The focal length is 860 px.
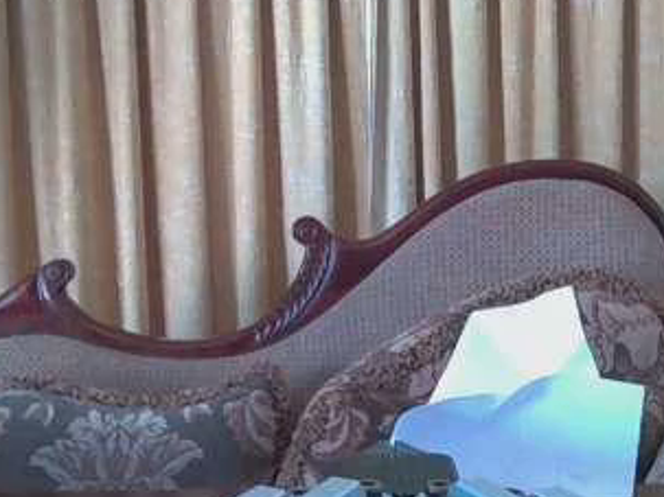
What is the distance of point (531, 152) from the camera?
2.40 m

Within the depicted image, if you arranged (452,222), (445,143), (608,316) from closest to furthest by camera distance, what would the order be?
(608,316), (452,222), (445,143)

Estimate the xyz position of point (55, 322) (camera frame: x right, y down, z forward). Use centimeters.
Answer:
(-60.9, 16.5, 190.6)

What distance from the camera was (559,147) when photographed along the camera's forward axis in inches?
94.24

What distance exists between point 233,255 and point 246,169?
0.24 meters

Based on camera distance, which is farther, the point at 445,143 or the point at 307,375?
the point at 445,143

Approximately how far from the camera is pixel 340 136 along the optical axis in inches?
93.58

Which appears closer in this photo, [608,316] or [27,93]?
[608,316]

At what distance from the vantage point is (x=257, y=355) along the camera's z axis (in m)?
1.87

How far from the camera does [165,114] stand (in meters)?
2.40

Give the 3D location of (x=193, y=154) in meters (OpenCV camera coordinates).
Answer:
(-0.380, -0.261, 2.397)

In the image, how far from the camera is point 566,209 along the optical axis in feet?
5.92

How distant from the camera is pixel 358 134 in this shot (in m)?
2.38

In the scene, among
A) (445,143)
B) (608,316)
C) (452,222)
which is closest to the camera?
(608,316)

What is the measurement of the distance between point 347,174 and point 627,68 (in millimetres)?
834

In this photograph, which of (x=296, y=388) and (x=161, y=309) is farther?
(x=161, y=309)

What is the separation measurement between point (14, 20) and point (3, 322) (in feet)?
3.14

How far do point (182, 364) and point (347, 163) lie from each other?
810 mm

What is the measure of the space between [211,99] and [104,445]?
1102 millimetres

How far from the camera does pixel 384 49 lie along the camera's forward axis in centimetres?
235.6

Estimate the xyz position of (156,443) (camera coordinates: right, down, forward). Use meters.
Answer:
(-0.332, 0.372, 1.632)

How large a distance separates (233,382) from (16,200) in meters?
1.11

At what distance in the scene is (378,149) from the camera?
2375mm
